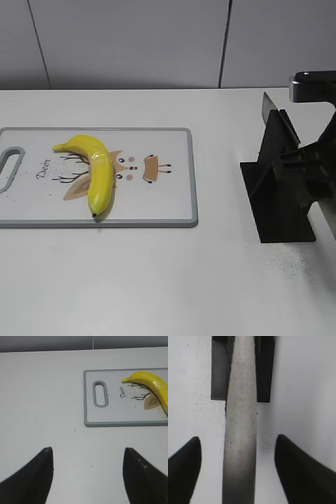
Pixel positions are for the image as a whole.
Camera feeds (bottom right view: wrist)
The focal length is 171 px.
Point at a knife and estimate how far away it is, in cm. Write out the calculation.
Position in the image: (240, 424)
Edges: (226, 419), (256, 420)
Span in the image = sqrt((256 - 226)^2 + (420 - 419)^2) = 30 px
Actual span ≈ 1.6 cm
Distance from the camera = focal length * actual span / span in the image = 171 * 1.6 / 30 = 9.1 cm
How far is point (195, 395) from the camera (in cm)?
23.0
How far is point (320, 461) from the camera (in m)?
0.246
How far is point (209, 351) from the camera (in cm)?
21.9
